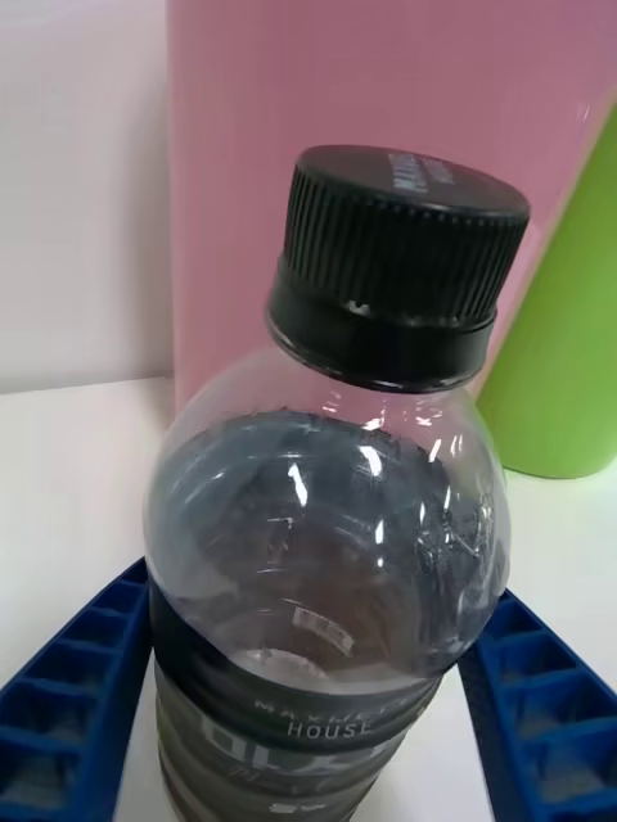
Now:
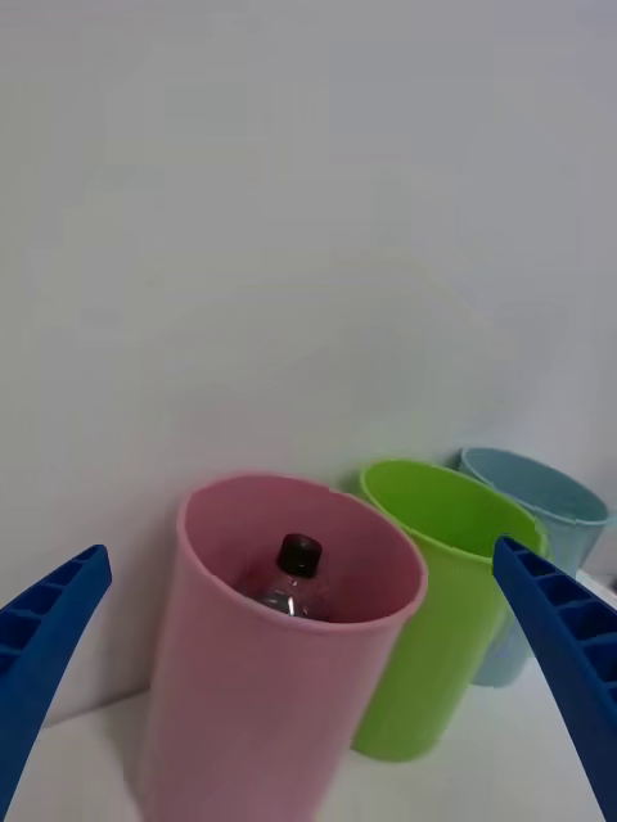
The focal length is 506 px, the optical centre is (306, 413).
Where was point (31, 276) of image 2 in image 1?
out of view
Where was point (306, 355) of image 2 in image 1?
out of view
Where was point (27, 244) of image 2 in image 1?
out of view
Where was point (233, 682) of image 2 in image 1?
[249, 169]
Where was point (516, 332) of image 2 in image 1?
out of view
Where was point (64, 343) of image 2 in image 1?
out of view
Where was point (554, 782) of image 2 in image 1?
out of view
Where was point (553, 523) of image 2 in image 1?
out of view
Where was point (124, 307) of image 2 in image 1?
out of view
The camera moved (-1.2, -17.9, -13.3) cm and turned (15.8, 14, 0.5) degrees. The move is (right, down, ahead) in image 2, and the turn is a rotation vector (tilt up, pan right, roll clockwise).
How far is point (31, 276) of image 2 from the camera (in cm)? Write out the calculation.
Same point in image 1: out of view, so can't triangulate
Depth ≈ 27.0 cm
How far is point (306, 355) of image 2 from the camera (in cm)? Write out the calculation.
Same point in image 1: out of view, so can't triangulate
Depth ≈ 40.2 cm
